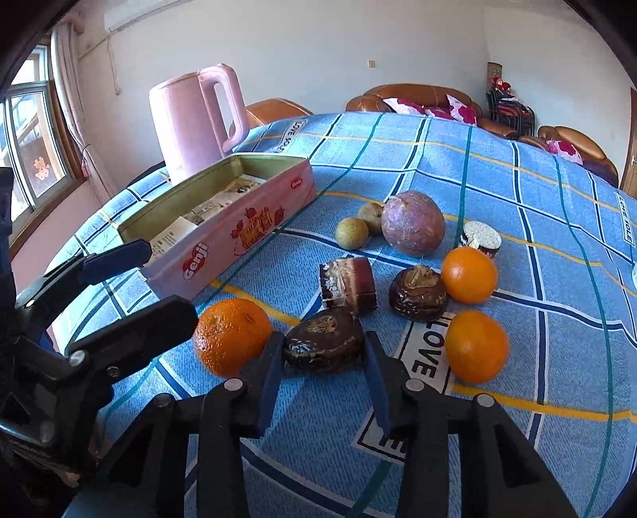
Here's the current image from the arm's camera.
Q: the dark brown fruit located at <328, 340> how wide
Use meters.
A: 0.038 meters
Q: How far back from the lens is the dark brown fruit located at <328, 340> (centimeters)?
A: 10.6 centimeters
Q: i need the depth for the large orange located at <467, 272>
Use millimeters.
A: 130 millimeters
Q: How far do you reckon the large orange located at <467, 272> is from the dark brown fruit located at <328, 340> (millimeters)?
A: 95 millimeters
